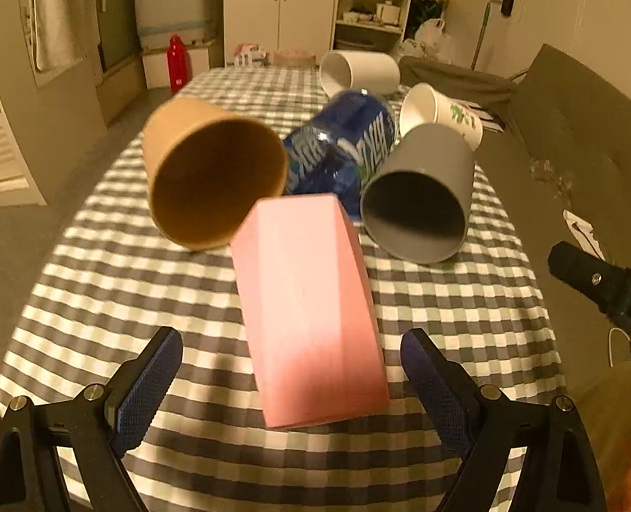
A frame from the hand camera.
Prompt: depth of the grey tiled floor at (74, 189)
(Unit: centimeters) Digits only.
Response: 90.5

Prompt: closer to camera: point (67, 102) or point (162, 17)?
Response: point (67, 102)

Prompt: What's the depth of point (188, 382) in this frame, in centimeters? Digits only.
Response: 13.2

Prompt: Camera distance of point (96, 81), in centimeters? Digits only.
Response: 102.3

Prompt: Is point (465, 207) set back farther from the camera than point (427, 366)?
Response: Yes.

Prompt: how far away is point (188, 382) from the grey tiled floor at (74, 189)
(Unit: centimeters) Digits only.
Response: 124.5

